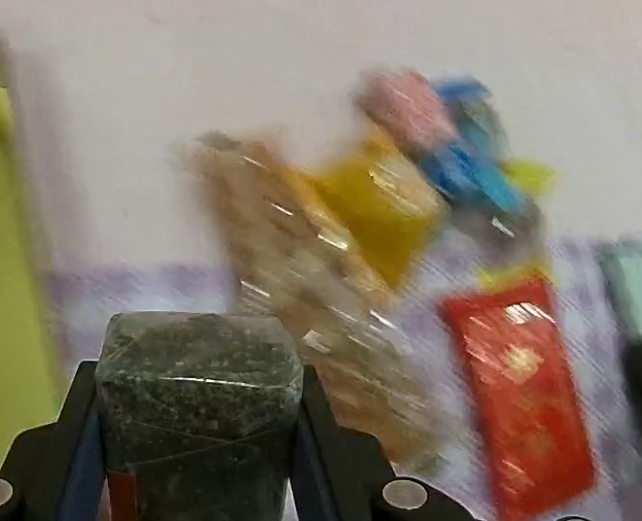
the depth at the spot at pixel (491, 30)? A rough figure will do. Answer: 362 mm
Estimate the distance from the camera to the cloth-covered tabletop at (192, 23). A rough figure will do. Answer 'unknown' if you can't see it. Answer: 290 mm
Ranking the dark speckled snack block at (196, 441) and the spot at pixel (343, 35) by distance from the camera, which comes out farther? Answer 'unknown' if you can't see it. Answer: the spot at pixel (343, 35)
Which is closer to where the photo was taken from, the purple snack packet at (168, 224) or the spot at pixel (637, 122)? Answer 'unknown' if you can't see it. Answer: unknown
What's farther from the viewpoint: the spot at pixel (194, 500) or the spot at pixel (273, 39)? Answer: the spot at pixel (273, 39)
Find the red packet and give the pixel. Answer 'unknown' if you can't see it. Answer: (526, 393)
